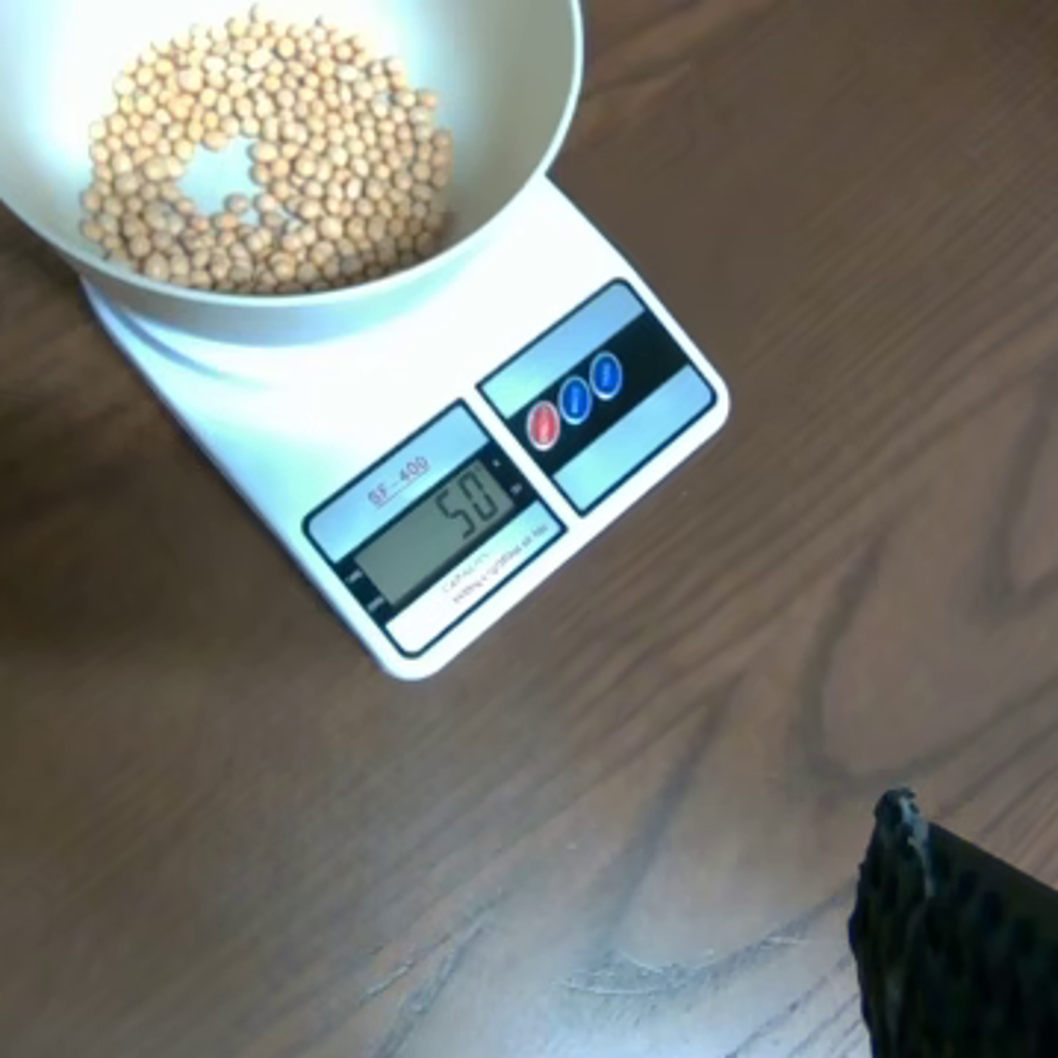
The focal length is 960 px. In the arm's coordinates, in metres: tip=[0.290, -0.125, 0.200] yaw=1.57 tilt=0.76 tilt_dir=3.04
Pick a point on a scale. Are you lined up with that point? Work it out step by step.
Scale: pixel (443, 443)
Where the gripper would land if it went straight down: (347, 839)
Error right in the image ≈ 0.027 m
Error up in the image ≈ 0.120 m
Image right, in the arm's axes = (cos(yaw), sin(yaw)) = (cos(1.57), sin(1.57)) = (0.001, 1.000)
Image up, in the arm's axes = (-sin(yaw), cos(yaw)) = (-1.000, 0.001)
Move = error right · image right + error up · image up = 0.027 · (0.001, 1.000) + 0.120 · (-1.000, 0.001) = (-0.120, 0.027) m
Goal = tip + move = (0.290, -0.125) + (-0.120, 0.027) = (0.170, -0.098) m
Distance to move = √((-0.120)² + 0.027²) = 0.123 m
Lined up (within 0.02 m)? 0.123 ≥ 0.02, so no
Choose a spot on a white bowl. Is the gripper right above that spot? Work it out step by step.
White bowl: pixel (30, 57)
Where the gripper would land if it went straight down: (347, 839)
Error right in the image ≈ -0.097 m
Error up in the image ≈ 0.211 m
Image right, in the arm's axes = (cos(yaw), sin(yaw)) = (cos(1.57), sin(1.57)) = (0.001, 1.000)
Image up, in the arm's axes = (-sin(yaw), cos(yaw)) = (-1.000, 0.001)
Move = error right · image right + error up · image up = -0.097 · (0.001, 1.000) + 0.211 · (-1.000, 0.001) = (-0.211, -0.097) m
Goal = tip + move = (0.290, -0.125) + (-0.211, -0.097) = (0.079, -0.222) m
Distance to move = √((-0.211)² + (-0.097)²) = 0.232 m
Lined up (within 0.02 m)? 0.232 ≥ 0.02, so no
